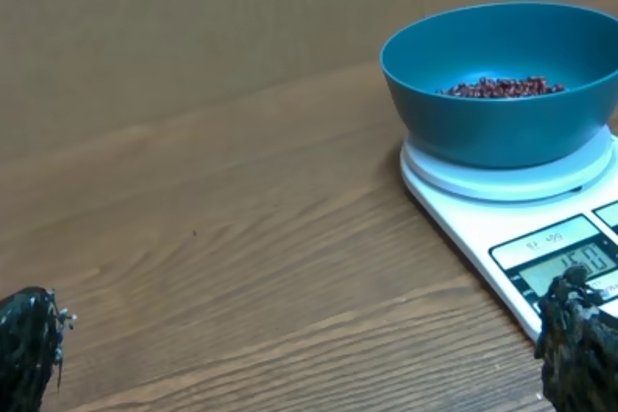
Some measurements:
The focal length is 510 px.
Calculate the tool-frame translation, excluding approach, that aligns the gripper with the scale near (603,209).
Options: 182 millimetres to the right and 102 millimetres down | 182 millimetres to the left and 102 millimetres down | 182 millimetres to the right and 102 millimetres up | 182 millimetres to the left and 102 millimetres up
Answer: 182 millimetres to the right and 102 millimetres down
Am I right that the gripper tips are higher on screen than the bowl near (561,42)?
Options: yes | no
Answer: no
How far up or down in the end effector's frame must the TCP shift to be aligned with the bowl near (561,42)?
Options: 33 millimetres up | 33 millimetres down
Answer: 33 millimetres down
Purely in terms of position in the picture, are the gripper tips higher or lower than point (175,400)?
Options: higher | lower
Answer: higher
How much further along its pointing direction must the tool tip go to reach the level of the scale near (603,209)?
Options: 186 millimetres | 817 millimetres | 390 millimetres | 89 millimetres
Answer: 186 millimetres
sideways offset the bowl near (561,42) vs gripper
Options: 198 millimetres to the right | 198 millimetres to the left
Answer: 198 millimetres to the right
